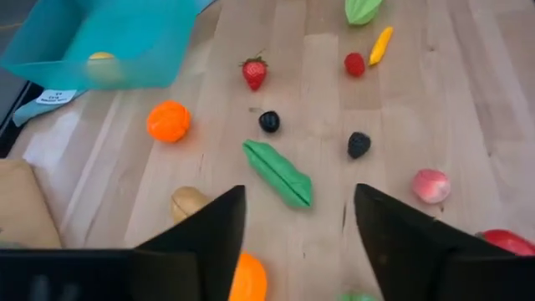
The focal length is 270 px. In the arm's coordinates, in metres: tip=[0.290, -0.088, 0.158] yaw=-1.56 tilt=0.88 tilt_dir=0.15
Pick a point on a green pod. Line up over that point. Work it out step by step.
Green pod: pixel (278, 174)
Where the gripper would land: (309, 258)
Error right in the image ≈ -0.023 m
Error up in the image ≈ 0.075 m
Image right, in the arm's axes = (cos(yaw), sin(yaw)) = (cos(-1.56), sin(-1.56)) = (0.011, -1.000)
Image up, in the arm's axes = (-sin(yaw), cos(yaw)) = (1.000, 0.011)
Move = error right × image right + error up × image up = -0.023 × (0.011, -1.000) + 0.075 × (1.000, 0.011) = (0.075, 0.024) m
New position = tip + move = (0.290, -0.088) + (0.075, 0.024) = (0.365, -0.064) m
Length of the move = √(0.075² + 0.024²) = 0.079 m
Lined up to begin with (within 0.02 m)? 0.079 ≥ 0.02, so no
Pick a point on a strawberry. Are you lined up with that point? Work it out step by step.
Strawberry: pixel (254, 71)
Where the gripper would land: (309, 258)
Error right in the image ≈ -0.052 m
Error up in the image ≈ 0.215 m
Image right, in the arm's axes = (cos(yaw), sin(yaw)) = (cos(-1.56), sin(-1.56)) = (0.011, -1.000)
Image up, in the arm's axes = (-sin(yaw), cos(yaw)) = (1.000, 0.011)
Move = error right × image right + error up × image up = -0.052 × (0.011, -1.000) + 0.215 × (1.000, 0.011) = (0.214, 0.054) m
New position = tip + move = (0.290, -0.088) + (0.214, 0.054) = (0.504, -0.034) m
Length of the move = √(0.214² + 0.054²) = 0.221 m
Lined up (within 0.02 m)? 0.221 ≥ 0.02, so no
